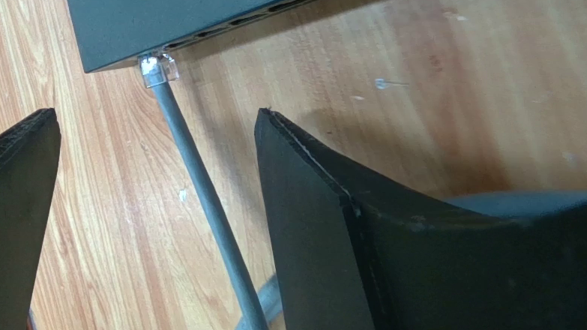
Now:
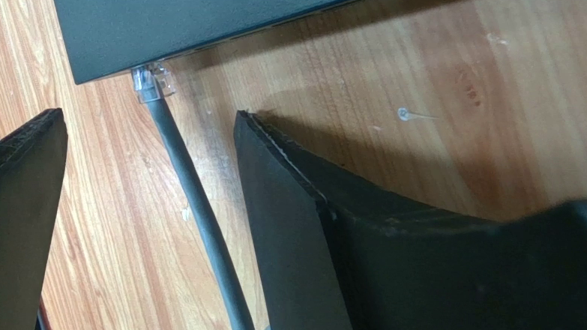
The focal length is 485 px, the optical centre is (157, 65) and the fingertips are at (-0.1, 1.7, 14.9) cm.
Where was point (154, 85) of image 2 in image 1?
[160, 71]
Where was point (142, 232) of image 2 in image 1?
[138, 218]
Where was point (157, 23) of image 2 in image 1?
[169, 10]
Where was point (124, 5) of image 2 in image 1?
out of view
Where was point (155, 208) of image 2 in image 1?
[153, 193]
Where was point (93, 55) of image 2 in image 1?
[104, 44]
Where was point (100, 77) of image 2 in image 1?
[108, 65]
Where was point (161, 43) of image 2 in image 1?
[172, 27]
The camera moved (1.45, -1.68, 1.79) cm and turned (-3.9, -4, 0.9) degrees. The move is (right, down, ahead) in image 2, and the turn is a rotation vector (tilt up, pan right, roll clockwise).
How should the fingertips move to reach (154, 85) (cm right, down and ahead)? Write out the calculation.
Same point in image 1: (160, 71)
Lens distortion: small
Corrected for the turn = (160, 71) rotated by (3.9, 4, -0.9) degrees = (194, 38)
Parallax in y = 38 − 85 = -47 px
Pixels from centre = 38 − 65 = -27 px
Depth = (focal length × move down − pixels from centre × move ahead) ÷ parallax = (485 × (-1.68) − (-27) × 1.79) ÷ (-47) = (-814.8 − (-48.33)) ÷ (-47) = -766.47 ÷ (-47) = 16.3 cm
Right of the camera = (x − centre x) × depth ÷ focal length = (154 − 157) × 16.3 ÷ 485 = -0.1 cm
Down from the camera = (y − centre y) × depth ÷ focal length = (85 − 65) × 16.3 ÷ 485 = 0.7 cm
Offset = (right, down, depth) − fingertips = (-0.1, 0.7, 16.3) − (-0.1, 1.7, 14.9) = (0.0, -1.0, 1.4) cm
Would closing now pinch that exact spot? no
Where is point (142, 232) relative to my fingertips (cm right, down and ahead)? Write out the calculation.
Same point in image 1: (138, 218)
Lens distortion: small
Corrected for the turn = (138, 218) rotated by (3.9, 4, -0.9) degrees = (174, 182)
Parallax in y = 182 − 232 = -50 px
Pixels from centre = 182 − 65 = 117 px
Depth = (focal length × move down − pixels from centre × move ahead) ÷ parallax = (485 × (-1.68) − 117 × 1.79) ÷ (-50) = (-814.8 − 209.43) ÷ (-50) = -1024.23 ÷ (-50) = 20.5 cm
Right of the camera = (x − centre x) × depth ÷ focal length = (142 − 157) × 20.5 ÷ 485 = -0.6 cm
Down from the camera = (y − centre y) × depth ÷ focal length = (232 − 65) × 20.5 ÷ 485 = 7.1 cm
Offset = (right, down, depth) − fingertips = (-0.6, 7.1, 20.5) − (-0.1, 1.7, 14.9) = (-0.5, 5.4, 5.6) cm
Would closing now pinch that exact spot? no
